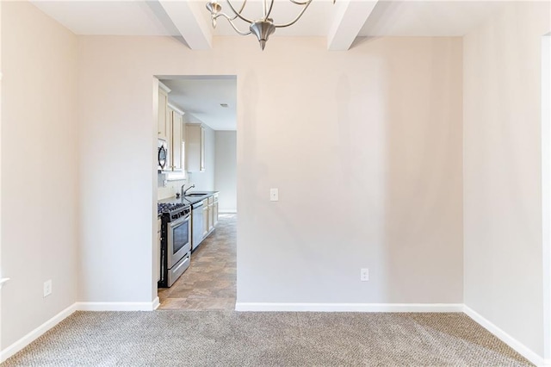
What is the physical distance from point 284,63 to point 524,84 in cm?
188

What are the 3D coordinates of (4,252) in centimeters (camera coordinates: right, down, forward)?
(-190, 49, 205)

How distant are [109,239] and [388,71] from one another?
3078 millimetres

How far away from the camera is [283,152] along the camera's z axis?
109 inches

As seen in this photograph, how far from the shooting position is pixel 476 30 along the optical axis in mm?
2557

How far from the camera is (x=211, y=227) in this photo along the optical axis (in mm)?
6281

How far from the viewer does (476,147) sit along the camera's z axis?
2562 mm

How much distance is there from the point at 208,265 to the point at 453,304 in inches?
119

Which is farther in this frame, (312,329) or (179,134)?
(179,134)

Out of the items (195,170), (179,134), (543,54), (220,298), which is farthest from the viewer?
(195,170)

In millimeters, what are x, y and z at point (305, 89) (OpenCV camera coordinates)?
(281, -892, 2768)

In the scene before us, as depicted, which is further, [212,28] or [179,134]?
[179,134]

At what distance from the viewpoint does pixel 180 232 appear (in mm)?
3721

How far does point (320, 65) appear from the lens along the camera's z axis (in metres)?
2.77

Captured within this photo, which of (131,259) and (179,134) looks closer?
(131,259)

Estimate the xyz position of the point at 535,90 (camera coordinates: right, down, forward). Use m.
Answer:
(1.78, -0.64, 2.01)

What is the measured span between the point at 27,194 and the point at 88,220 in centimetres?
63

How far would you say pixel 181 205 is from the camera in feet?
12.7

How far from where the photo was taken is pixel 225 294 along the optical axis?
320 cm

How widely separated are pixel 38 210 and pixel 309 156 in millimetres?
2295

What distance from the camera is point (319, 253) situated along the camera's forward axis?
277cm

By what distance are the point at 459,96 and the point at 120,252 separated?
3516 mm

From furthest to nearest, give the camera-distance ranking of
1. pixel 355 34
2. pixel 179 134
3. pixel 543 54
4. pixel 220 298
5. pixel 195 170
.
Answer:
pixel 195 170 > pixel 179 134 > pixel 220 298 > pixel 355 34 > pixel 543 54
